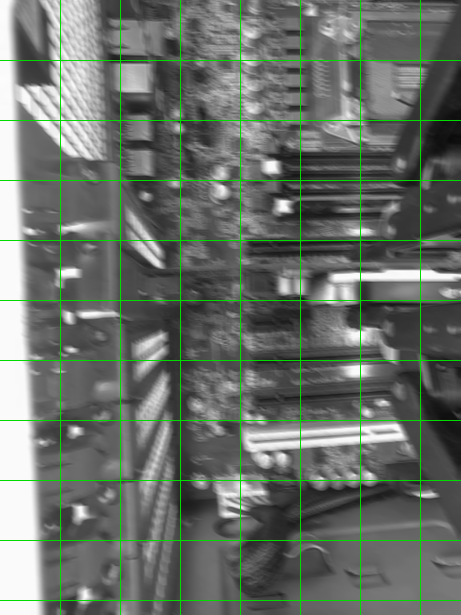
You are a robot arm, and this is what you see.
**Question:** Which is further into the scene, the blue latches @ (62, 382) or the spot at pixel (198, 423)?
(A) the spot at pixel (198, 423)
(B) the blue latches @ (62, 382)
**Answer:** (A) the spot at pixel (198, 423)

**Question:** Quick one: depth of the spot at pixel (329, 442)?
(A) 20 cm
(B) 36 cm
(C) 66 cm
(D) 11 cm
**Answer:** (A) 20 cm

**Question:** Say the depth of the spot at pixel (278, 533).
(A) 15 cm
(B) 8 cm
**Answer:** (A) 15 cm

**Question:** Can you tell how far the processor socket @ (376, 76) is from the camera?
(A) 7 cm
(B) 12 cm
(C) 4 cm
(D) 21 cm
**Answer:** (D) 21 cm

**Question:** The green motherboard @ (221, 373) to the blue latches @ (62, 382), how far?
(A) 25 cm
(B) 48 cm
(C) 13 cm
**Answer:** (C) 13 cm

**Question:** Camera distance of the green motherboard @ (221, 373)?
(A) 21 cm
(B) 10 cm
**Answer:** (A) 21 cm

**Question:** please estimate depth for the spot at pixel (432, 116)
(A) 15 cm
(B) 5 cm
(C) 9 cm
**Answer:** (C) 9 cm

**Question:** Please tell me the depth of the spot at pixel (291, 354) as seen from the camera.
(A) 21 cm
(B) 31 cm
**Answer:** (A) 21 cm

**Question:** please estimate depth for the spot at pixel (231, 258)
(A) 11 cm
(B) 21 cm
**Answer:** (B) 21 cm

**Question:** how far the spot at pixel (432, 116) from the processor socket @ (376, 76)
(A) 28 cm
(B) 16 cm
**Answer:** (B) 16 cm

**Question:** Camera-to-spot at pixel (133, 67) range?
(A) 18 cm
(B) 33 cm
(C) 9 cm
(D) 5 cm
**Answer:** (A) 18 cm

